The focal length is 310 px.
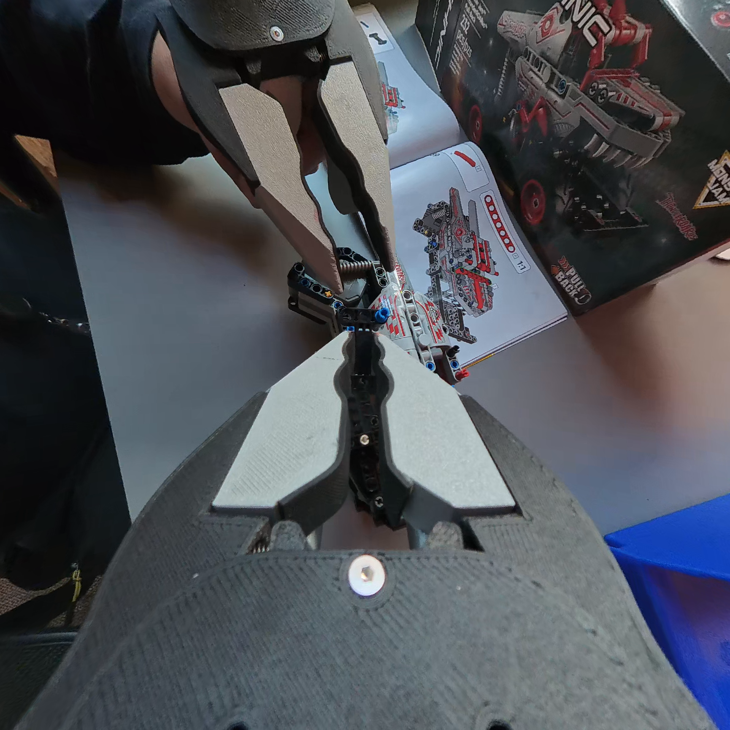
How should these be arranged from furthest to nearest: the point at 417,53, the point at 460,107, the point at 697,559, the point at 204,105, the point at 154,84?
the point at 417,53, the point at 460,107, the point at 154,84, the point at 697,559, the point at 204,105

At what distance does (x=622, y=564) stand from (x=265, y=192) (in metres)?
0.295

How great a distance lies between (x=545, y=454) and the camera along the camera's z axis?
0.780 ft

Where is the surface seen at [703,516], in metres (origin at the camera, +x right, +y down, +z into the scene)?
(0.233, 0.104, 0.211)

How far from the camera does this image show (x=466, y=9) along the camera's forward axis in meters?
0.244

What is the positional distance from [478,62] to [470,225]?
0.411 ft

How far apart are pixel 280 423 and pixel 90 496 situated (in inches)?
12.69

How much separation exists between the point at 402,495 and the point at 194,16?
0.652 feet

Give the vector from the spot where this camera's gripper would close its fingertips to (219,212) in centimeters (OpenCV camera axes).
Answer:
(-12.7, -11.9, 11.4)

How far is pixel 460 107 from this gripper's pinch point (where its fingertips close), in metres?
0.281

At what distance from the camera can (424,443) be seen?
0.079 meters

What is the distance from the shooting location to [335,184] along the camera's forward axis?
197 millimetres

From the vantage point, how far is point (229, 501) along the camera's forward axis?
65 mm

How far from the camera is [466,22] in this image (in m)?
0.248

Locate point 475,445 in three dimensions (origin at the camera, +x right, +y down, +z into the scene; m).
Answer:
(0.028, 0.021, 0.079)

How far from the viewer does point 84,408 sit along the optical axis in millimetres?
274

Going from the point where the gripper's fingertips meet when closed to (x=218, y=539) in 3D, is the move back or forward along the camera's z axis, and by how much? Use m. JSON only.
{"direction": "back", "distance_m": 0.094}

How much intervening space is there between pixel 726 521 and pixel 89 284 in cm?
48.4

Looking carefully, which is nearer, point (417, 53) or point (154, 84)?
point (154, 84)

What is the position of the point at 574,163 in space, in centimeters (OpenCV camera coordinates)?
(14.4, -13.9, 21.1)

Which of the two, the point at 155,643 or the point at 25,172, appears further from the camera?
the point at 25,172

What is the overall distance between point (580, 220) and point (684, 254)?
70mm

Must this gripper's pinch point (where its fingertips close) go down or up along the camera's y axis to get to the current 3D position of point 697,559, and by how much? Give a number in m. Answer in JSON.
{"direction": "down", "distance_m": 0.118}

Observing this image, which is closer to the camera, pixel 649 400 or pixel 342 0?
pixel 342 0

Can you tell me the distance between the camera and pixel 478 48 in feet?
0.804

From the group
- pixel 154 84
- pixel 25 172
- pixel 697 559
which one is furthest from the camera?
pixel 25 172

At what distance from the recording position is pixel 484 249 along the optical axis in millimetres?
271
